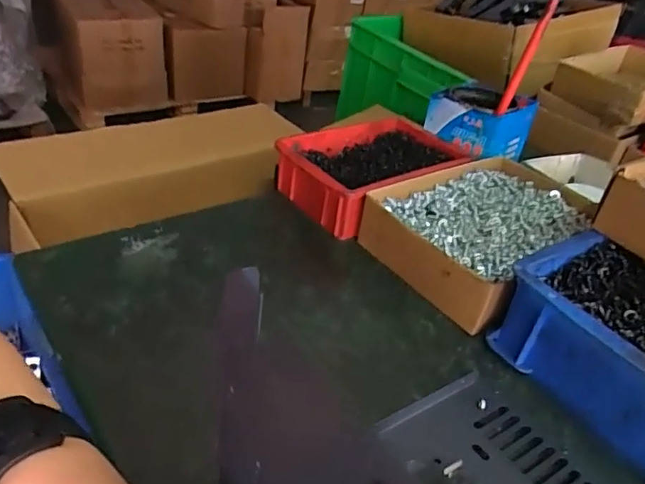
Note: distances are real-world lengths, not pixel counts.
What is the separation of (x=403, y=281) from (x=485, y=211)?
0.455ft

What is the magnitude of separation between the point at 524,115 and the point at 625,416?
41.4 centimetres

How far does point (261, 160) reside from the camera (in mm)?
995

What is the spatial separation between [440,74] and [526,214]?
584 millimetres

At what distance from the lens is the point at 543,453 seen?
1.196 ft

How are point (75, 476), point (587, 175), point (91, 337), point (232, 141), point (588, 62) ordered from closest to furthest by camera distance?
1. point (75, 476)
2. point (91, 337)
3. point (587, 175)
4. point (588, 62)
5. point (232, 141)

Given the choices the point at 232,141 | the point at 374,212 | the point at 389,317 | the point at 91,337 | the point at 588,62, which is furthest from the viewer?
the point at 232,141

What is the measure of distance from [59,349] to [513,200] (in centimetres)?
47.6

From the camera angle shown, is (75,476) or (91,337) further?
(91,337)

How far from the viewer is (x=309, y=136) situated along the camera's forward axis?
631mm

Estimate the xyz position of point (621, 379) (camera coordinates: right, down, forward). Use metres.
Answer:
(0.206, 0.096, 0.376)

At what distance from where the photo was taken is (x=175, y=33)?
2611 millimetres

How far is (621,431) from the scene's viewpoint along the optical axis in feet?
1.26

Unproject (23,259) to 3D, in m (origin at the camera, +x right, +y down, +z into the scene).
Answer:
(-0.265, 0.016, 0.470)

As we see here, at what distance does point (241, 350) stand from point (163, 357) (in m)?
0.06

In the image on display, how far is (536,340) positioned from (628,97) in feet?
1.54

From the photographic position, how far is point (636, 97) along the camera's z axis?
0.72 m

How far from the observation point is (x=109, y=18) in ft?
8.17

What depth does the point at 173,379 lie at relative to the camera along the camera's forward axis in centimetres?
38.6

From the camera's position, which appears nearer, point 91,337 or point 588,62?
point 91,337

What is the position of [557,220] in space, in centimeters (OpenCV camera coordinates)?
(24.0, -1.9, 57.1)

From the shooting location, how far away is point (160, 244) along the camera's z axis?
1.699ft

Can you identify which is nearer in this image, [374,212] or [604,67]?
[374,212]
